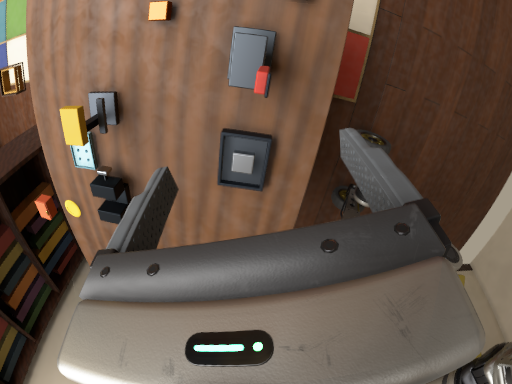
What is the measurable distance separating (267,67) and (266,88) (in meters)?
0.059

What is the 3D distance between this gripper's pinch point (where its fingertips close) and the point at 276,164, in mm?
264

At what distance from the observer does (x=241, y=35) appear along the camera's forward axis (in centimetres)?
24.4

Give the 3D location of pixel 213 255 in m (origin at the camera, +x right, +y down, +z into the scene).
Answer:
(-0.012, 0.018, 0.065)

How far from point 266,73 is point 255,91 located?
0.022m

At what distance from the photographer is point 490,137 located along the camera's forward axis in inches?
42.71

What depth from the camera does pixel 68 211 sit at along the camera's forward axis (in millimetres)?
510

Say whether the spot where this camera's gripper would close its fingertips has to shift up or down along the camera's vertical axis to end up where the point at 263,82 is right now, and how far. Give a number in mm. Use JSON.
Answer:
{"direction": "up", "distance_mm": 89}

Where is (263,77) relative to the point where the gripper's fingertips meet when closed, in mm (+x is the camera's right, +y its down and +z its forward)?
(9, -93, 71)

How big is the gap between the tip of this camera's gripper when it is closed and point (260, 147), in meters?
0.240

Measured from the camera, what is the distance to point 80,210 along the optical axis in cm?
50.6

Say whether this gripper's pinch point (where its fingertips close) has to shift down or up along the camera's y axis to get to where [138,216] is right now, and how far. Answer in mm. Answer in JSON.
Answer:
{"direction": "down", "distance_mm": 32}

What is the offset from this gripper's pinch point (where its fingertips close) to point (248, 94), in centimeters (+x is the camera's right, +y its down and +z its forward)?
(-1.0, -12.6, 19.3)

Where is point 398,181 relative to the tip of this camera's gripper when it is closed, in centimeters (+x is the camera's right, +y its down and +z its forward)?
(6.1, 1.6, -6.3)

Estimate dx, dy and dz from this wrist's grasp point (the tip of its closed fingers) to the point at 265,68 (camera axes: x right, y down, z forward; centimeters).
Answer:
(1.2, -11.7, 9.5)

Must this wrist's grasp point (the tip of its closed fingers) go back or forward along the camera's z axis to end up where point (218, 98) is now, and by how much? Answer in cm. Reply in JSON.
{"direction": "forward", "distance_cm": 19.8}

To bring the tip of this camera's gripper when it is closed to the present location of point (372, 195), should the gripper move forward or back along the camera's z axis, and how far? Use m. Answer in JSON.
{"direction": "back", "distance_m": 0.049}

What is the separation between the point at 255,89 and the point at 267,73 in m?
0.021

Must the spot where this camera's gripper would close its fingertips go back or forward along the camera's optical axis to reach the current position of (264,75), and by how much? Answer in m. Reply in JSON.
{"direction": "forward", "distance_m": 0.070}

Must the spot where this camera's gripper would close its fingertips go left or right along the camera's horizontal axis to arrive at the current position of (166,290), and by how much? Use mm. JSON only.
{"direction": "left", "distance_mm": 22}
